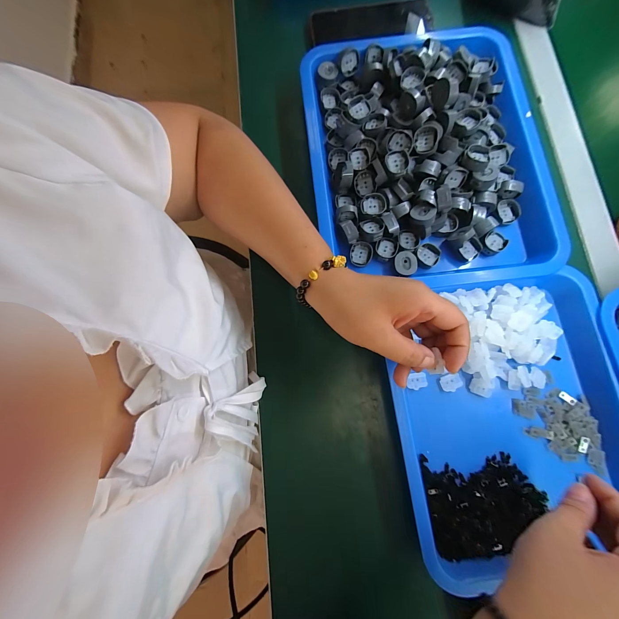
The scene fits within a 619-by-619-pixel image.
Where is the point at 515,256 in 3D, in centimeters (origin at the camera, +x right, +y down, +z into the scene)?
(24.3, -6.3, 32.0)

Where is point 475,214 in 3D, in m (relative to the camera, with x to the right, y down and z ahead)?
(0.186, -0.107, 0.305)

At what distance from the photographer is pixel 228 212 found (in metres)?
0.266

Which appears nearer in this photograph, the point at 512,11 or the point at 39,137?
the point at 39,137

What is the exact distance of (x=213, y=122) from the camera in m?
0.287

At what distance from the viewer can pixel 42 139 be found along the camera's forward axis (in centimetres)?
16.8

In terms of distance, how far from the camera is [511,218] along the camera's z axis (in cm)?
32.2

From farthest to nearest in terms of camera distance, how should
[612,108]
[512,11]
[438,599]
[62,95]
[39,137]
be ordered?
1. [612,108]
2. [512,11]
3. [438,599]
4. [62,95]
5. [39,137]

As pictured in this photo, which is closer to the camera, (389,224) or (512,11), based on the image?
(389,224)

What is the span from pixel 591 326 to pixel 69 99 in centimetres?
51.0

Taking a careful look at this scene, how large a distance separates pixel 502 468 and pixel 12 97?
0.488 meters

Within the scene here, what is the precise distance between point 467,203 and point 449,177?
36 millimetres

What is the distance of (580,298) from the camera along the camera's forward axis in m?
0.288

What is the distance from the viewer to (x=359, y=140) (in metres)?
0.332

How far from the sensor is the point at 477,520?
25.9 centimetres

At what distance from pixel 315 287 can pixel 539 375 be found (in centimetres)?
25.9

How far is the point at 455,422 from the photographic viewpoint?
28.6 cm

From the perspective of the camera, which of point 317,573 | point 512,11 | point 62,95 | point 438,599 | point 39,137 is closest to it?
point 39,137

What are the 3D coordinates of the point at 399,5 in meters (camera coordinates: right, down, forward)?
(0.125, -0.425, 0.380)

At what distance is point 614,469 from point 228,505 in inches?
14.65

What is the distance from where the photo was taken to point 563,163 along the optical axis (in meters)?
0.338

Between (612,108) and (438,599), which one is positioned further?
(612,108)

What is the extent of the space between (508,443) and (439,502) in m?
0.093
